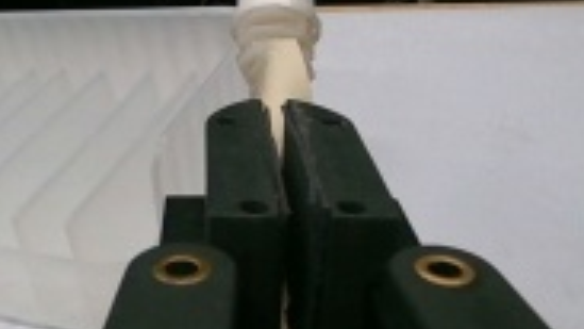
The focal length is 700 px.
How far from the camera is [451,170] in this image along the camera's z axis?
14.18 inches

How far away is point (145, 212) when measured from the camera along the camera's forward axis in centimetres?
27.5

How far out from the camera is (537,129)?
0.383 metres

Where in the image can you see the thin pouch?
[276,87]

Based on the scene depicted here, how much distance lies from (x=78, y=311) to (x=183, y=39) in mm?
144

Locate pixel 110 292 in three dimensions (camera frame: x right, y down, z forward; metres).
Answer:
(-0.069, 0.048, 0.259)

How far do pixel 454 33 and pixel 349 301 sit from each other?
17.28 inches

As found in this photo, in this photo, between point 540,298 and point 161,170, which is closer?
point 161,170

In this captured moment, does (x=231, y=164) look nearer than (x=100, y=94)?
Yes

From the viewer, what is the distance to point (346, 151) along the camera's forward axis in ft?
0.303

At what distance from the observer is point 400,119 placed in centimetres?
40.6

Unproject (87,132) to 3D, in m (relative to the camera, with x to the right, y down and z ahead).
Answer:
(-0.100, -0.016, 0.330)

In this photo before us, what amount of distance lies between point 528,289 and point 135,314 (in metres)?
0.252

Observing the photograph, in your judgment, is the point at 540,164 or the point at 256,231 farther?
the point at 540,164

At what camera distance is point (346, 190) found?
83 mm

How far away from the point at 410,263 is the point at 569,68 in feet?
1.297

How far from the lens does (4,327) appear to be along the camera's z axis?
0.299 meters

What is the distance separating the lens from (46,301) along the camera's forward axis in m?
0.277
